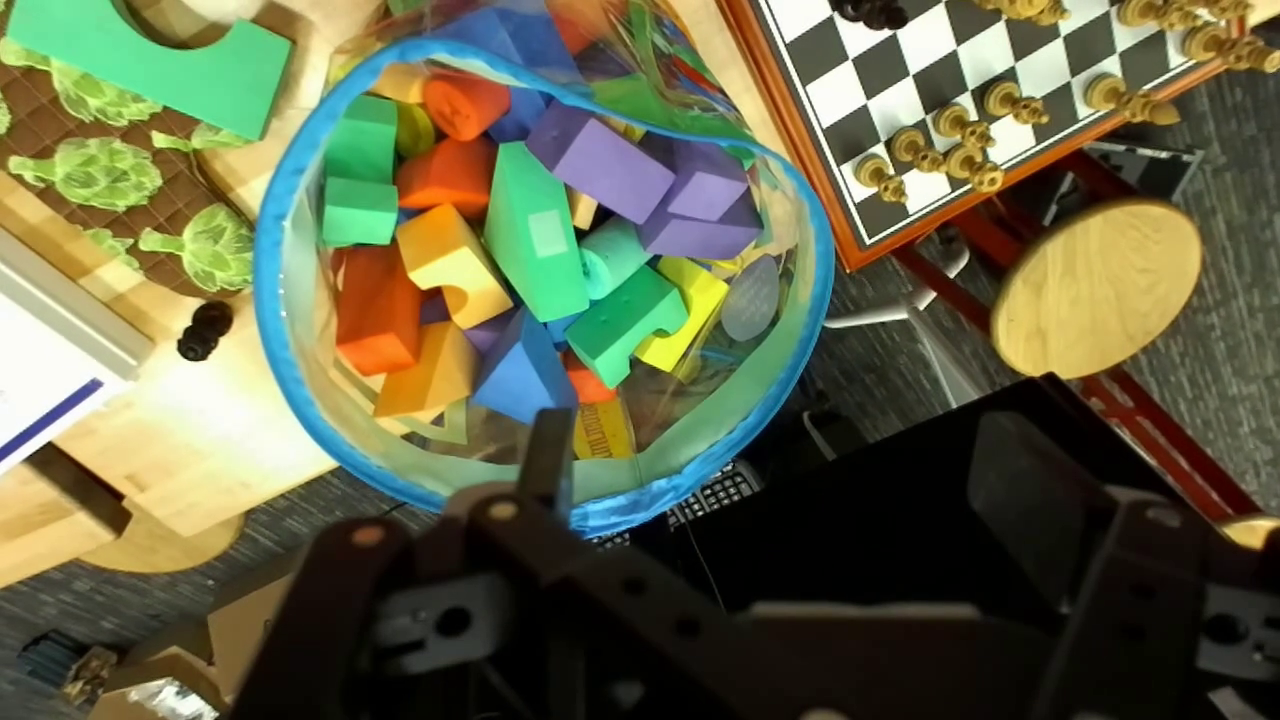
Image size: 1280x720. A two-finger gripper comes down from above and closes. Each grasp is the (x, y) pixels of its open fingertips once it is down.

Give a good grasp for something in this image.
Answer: [[954, 189], [990, 143]]

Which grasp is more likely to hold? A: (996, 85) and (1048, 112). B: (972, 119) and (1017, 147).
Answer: A

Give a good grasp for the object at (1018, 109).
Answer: [[1010, 79], [1025, 132]]

